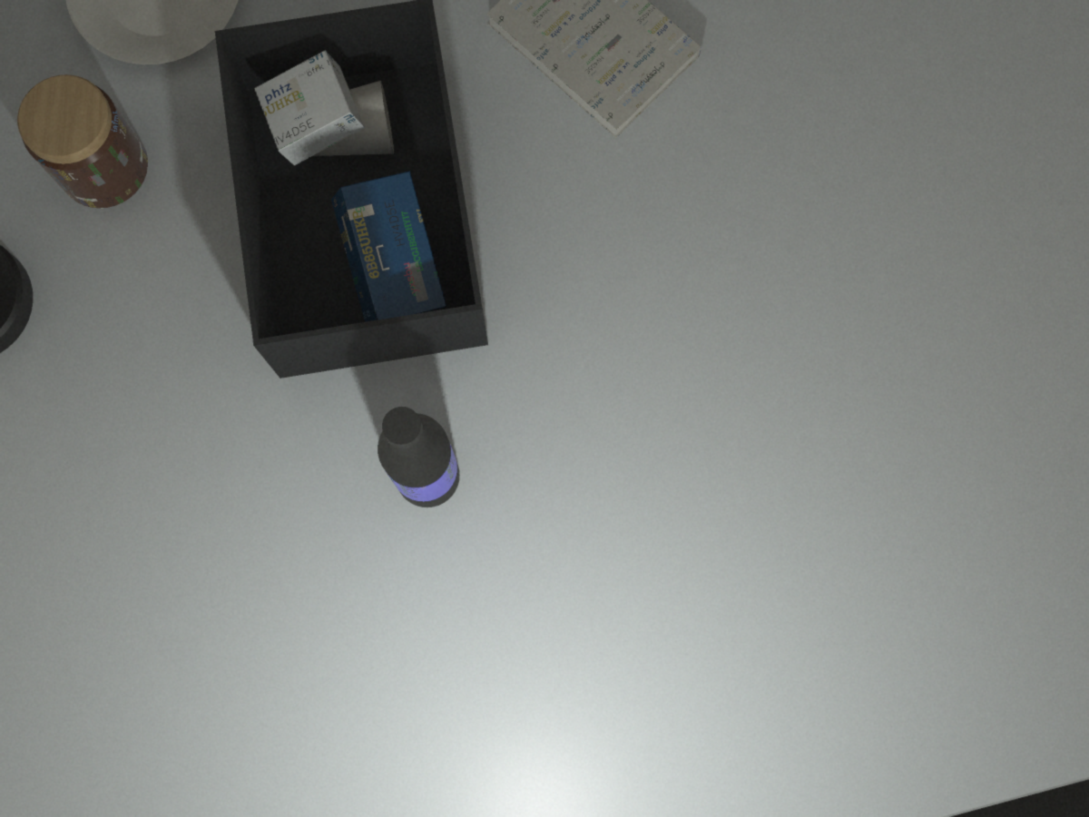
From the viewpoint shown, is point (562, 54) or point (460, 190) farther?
point (562, 54)

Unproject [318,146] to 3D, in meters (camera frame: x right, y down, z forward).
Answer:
(-0.209, -0.242, 1.270)

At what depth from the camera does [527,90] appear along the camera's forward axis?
136.6 cm

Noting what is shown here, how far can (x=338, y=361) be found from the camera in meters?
1.28

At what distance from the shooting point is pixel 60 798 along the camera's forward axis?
1.22 meters

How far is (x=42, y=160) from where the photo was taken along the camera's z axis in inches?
48.84

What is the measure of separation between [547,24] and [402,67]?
5.91 inches

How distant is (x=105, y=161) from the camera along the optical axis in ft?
4.12

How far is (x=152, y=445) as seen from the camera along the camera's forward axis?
4.234 ft

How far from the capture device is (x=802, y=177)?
1.34 meters

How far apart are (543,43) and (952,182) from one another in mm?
423

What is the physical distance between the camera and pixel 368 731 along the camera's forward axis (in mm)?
1233

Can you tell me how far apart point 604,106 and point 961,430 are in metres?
0.46

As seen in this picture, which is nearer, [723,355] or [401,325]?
[401,325]

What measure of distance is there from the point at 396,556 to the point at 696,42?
0.59 meters

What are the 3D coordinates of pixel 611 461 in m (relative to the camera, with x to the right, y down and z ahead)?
(0.062, 0.050, 1.285)

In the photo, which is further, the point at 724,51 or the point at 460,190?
the point at 724,51
